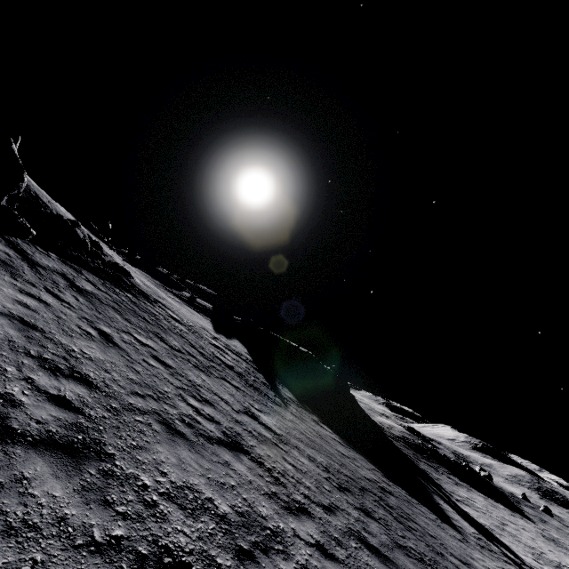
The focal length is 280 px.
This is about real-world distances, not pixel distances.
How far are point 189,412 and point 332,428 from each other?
1410 centimetres

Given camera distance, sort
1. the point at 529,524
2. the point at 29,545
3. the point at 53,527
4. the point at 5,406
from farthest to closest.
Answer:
the point at 529,524 > the point at 5,406 > the point at 53,527 > the point at 29,545

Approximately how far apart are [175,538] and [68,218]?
24792 millimetres

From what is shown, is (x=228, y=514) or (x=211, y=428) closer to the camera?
(x=228, y=514)

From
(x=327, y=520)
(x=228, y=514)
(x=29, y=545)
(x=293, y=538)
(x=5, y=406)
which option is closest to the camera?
(x=29, y=545)

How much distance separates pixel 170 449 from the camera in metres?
5.73

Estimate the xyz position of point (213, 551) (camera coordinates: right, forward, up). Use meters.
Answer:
(-1.03, 4.14, -3.89)

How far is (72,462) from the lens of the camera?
4031 mm

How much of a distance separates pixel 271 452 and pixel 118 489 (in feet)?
18.4

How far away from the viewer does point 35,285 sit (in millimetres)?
9227

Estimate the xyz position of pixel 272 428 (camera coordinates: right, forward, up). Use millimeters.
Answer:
(-462, 10961, -5566)

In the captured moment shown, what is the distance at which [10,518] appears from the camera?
2955 millimetres

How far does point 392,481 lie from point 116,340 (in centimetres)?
1586

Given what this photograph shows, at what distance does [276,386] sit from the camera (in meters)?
20.0

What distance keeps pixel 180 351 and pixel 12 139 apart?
13.6 metres

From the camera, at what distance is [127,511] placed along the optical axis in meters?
3.87

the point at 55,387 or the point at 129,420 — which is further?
the point at 129,420

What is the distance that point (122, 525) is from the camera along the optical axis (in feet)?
11.9

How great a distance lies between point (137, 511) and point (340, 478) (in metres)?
8.88

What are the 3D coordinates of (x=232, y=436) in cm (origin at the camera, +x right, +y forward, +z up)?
(-148, 812, -432)

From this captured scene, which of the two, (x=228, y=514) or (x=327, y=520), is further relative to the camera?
(x=327, y=520)

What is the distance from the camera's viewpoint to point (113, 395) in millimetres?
6234

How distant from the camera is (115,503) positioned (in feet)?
12.7
